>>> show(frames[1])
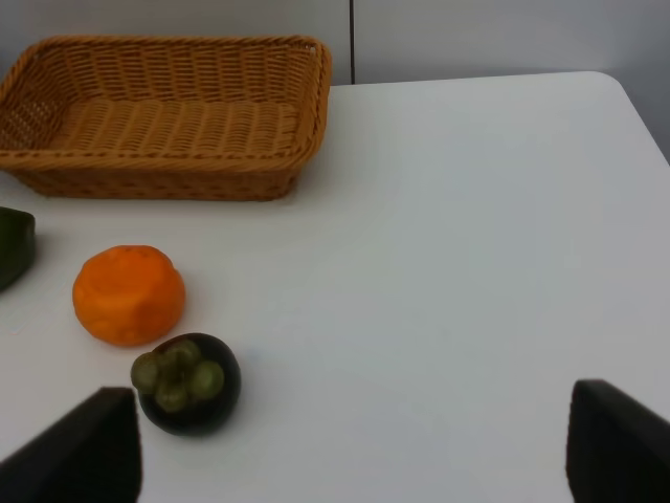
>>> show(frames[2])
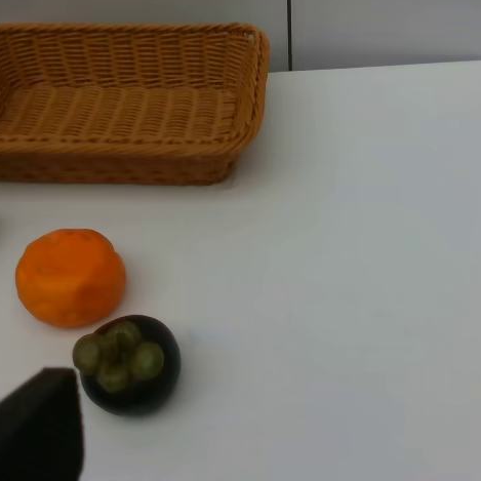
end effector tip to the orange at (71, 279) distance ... 334 mm
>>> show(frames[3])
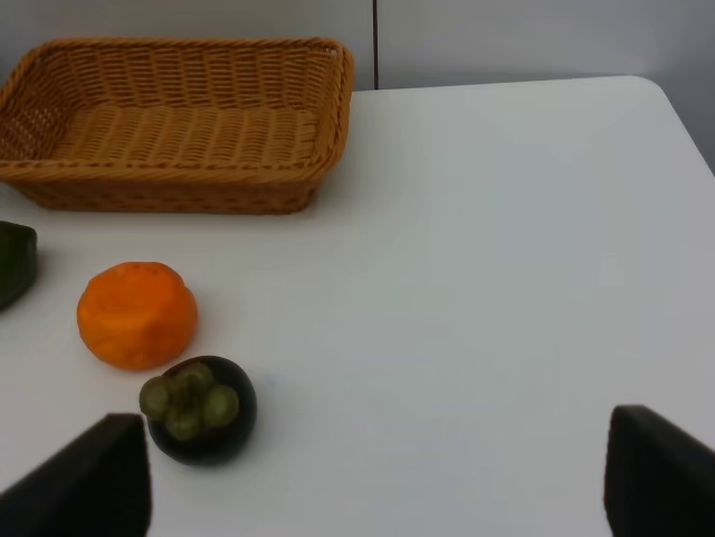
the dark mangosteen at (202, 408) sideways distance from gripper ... 89 mm to the left
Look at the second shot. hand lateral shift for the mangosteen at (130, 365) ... 88 mm to the left
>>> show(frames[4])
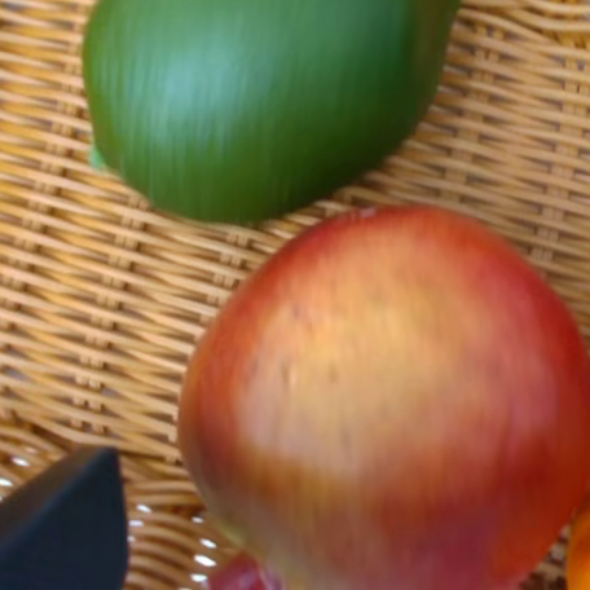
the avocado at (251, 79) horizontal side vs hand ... left
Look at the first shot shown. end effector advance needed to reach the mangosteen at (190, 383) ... 220 mm
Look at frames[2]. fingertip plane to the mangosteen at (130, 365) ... 219 mm
